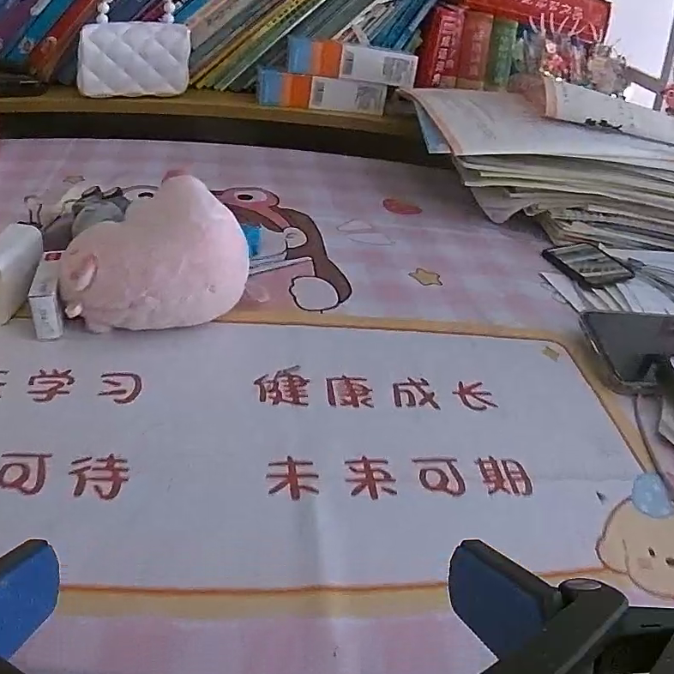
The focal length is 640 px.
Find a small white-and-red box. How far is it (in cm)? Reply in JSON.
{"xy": [47, 304], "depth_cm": 34.2}
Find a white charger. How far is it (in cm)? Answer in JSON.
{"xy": [4, 270], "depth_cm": 34.6}
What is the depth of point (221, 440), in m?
0.308
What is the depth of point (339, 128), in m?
0.684
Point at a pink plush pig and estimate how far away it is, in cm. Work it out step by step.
Position in the image: (159, 266)
Endpoints: (83, 320), (235, 218)
Span in pixels = √((235 − 83)² + (320 − 218)²) = 183 px
True span ≈ 10.1 cm
Distance = focal length × true span ÷ span in pixels = 640 × 10.1 ÷ 183 = 35.3 cm
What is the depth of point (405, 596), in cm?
24.7
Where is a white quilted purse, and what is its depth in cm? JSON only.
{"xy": [135, 51], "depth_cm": 61.8}
